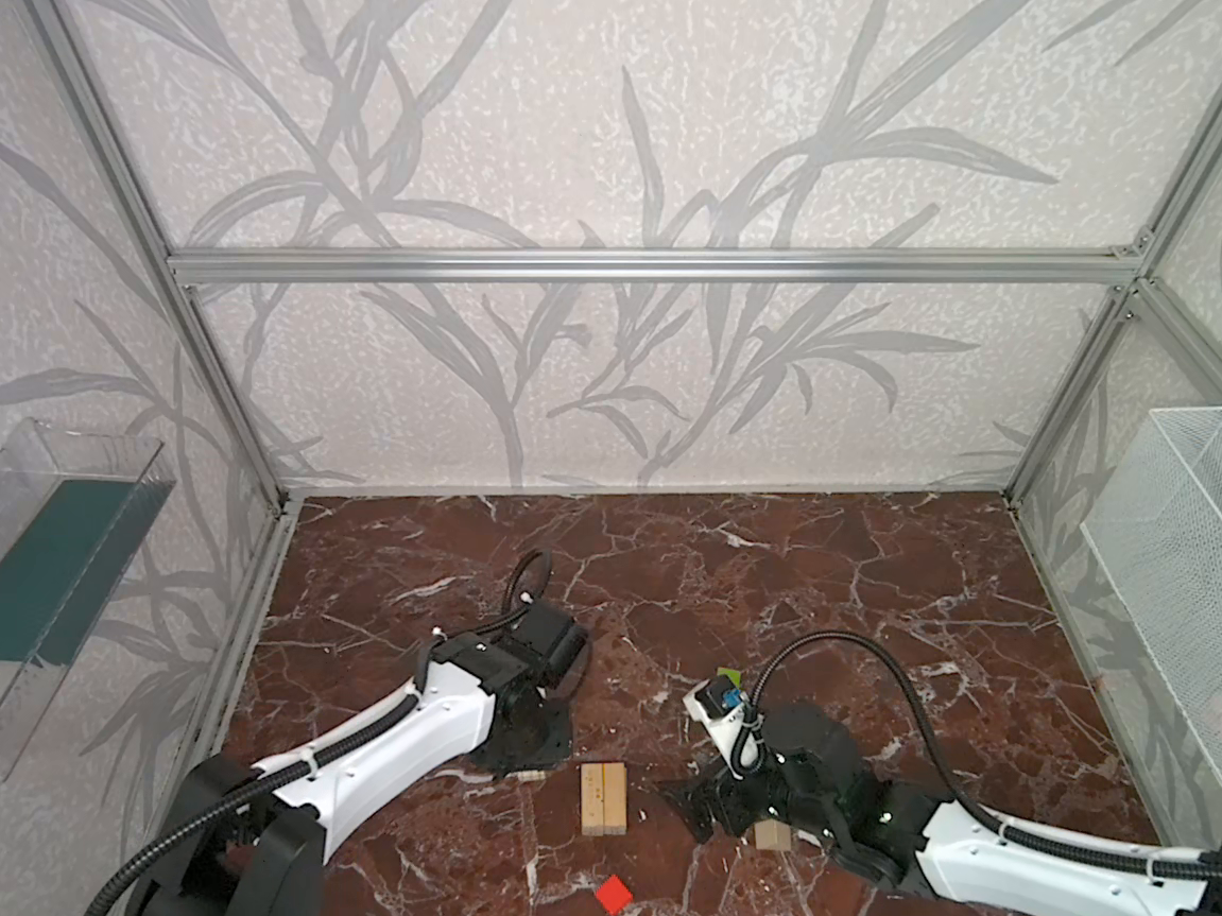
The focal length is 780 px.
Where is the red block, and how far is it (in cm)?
(614, 894), 84.9 cm
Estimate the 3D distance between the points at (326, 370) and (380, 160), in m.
0.32
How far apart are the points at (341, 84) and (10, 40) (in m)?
0.30
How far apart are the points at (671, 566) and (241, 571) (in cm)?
65.7
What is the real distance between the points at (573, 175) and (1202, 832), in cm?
105.8
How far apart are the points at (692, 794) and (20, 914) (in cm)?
66.0
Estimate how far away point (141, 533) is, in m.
0.75
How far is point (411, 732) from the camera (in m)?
0.54
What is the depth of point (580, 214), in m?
0.94
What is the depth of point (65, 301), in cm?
82.2
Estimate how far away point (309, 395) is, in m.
1.13
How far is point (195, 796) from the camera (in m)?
0.46
